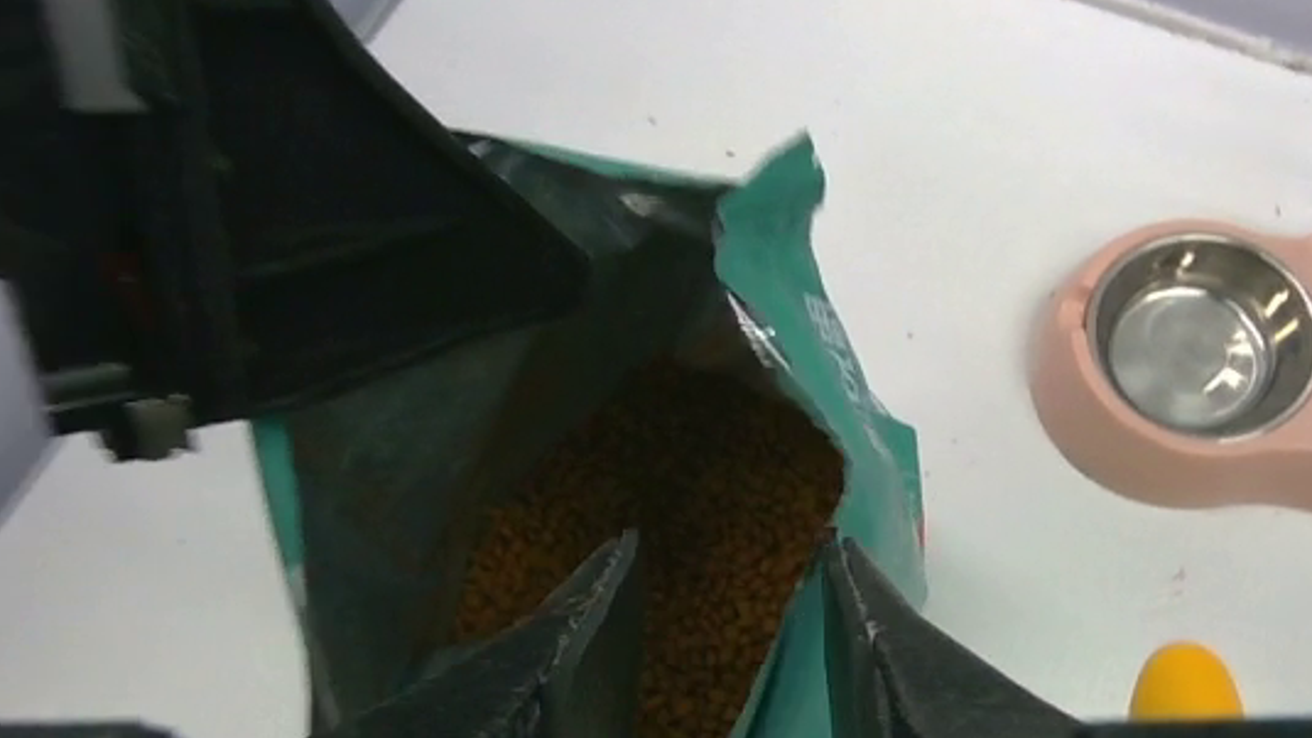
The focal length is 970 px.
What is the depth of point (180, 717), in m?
0.526
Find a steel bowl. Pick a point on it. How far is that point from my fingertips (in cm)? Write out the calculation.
Where the fingertips would meet: at (732, 561), depth ≈ 14.9 cm
Steel bowl: at (1202, 329), depth ≈ 53.2 cm
Forward = object depth − fingertip depth = 53.2 − 14.9 = 38.3 cm
Right of the fingertips ≈ 24.5 cm
Down from the fingertips ≈ -7.8 cm
Straight-line distance = √(forward² + right² + down²) = √(38.3² + 24.5² + (-7.8)²) = 46.1 cm
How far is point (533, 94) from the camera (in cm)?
65.4
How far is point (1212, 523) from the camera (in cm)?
51.7
